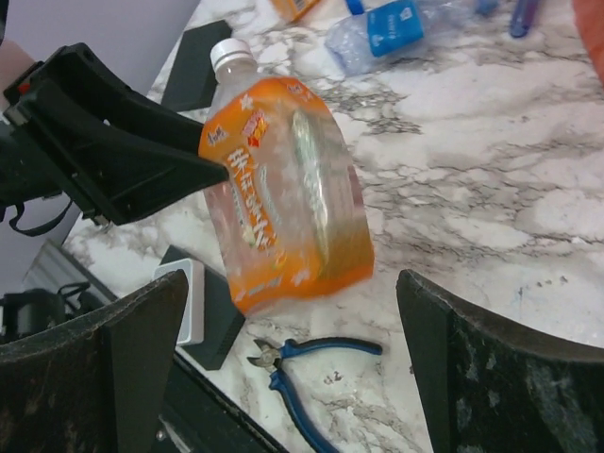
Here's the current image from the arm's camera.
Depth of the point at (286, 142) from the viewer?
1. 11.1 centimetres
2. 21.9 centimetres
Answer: 2
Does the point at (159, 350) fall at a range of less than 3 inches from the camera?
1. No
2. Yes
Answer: 1
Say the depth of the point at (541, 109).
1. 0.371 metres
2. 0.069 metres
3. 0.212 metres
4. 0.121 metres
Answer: 1
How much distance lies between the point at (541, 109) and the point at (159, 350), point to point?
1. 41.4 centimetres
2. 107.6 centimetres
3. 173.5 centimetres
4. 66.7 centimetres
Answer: 1
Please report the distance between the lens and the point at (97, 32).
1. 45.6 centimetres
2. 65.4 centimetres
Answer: 2
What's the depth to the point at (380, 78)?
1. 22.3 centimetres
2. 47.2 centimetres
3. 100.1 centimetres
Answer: 2
